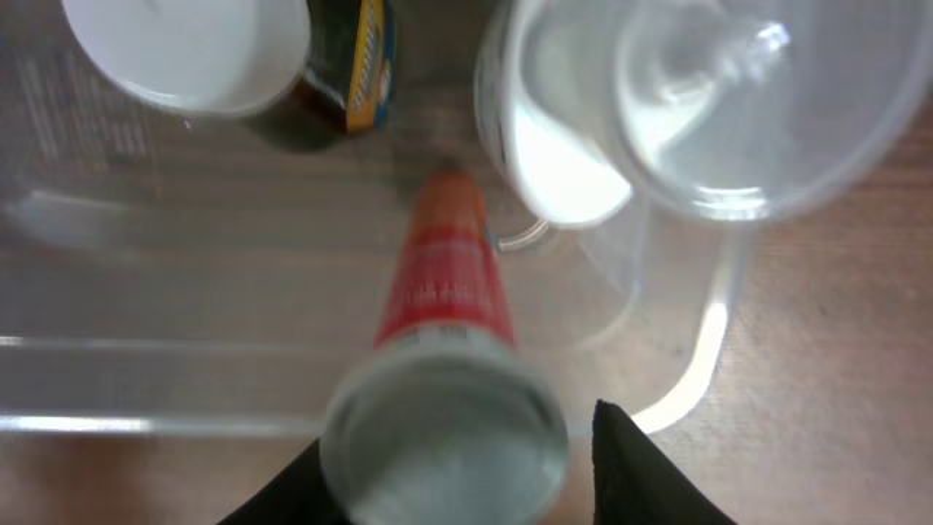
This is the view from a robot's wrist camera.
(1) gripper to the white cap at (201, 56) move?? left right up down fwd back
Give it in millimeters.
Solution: 39 millimetres to the left, 70 millimetres up and 5 millimetres forward.
